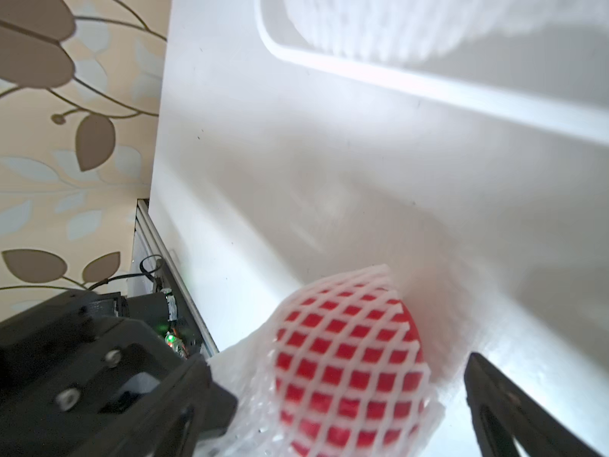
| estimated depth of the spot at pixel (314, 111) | 20 cm |
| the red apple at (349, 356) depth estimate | 11 cm |
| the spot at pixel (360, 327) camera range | 12 cm |
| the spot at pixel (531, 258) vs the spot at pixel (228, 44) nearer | the spot at pixel (531, 258) |
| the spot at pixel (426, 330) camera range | 14 cm |
